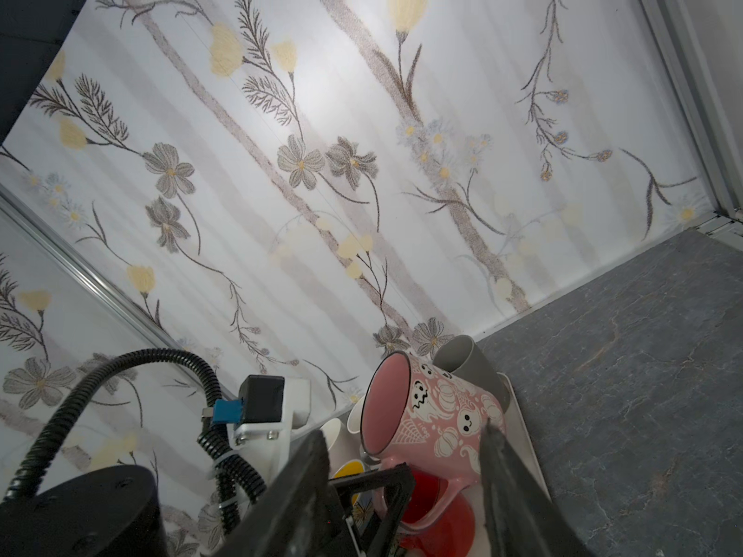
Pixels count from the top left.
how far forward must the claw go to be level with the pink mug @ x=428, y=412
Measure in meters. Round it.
0.13
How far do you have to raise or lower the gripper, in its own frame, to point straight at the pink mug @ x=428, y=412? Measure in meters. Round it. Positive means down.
0.14
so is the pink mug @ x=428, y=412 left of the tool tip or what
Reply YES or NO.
NO
